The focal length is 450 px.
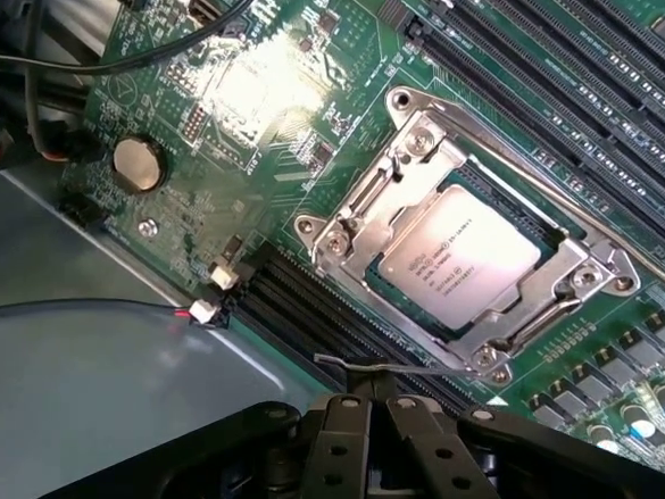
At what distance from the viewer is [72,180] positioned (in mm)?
188

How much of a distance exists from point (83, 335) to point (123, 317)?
17 mm

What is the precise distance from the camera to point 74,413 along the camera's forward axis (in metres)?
0.137

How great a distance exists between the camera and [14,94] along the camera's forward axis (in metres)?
0.182

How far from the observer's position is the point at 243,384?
183 mm

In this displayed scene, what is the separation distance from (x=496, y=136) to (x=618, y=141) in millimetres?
33

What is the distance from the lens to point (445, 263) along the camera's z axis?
0.496 feet

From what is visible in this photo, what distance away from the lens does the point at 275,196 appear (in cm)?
16.7

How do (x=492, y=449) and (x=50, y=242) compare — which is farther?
(x=50, y=242)

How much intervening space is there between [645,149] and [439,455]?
104 mm

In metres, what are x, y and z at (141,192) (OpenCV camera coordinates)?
(-0.075, -0.022, 0.174)

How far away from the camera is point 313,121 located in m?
0.152

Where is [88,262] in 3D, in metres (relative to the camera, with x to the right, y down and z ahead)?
(-0.100, 0.005, 0.182)

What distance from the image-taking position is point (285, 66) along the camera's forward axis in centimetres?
14.7

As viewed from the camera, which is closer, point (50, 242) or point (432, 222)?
point (432, 222)

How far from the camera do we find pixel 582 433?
0.173 metres

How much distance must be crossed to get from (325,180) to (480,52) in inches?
2.49

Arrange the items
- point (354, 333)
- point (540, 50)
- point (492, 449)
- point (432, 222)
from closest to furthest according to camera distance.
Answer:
point (492, 449) < point (540, 50) < point (432, 222) < point (354, 333)

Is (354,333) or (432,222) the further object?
(354,333)

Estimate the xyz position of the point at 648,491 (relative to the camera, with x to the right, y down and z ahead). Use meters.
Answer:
(0.054, 0.041, 0.075)

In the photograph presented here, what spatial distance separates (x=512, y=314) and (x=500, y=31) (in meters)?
0.089

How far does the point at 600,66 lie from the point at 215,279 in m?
0.139

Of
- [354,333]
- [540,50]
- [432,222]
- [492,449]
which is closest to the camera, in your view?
[492,449]
